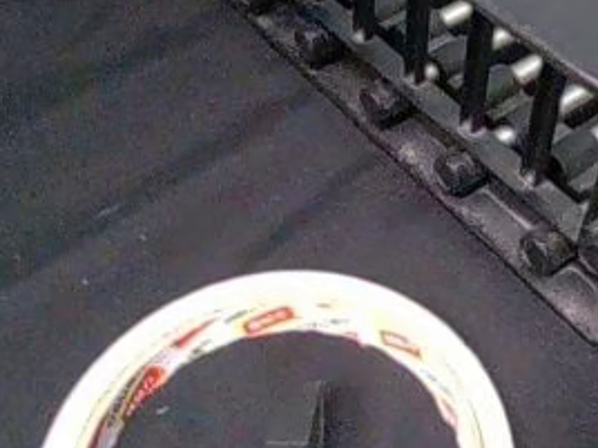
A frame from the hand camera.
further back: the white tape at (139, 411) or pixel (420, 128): pixel (420, 128)
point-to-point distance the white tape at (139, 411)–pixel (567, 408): 9.3 cm
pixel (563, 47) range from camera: 13.7 cm
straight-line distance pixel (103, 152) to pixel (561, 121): 12.6 cm
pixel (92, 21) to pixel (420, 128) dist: 11.4 cm
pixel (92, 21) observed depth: 29.0 cm
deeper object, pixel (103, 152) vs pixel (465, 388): pixel (103, 152)
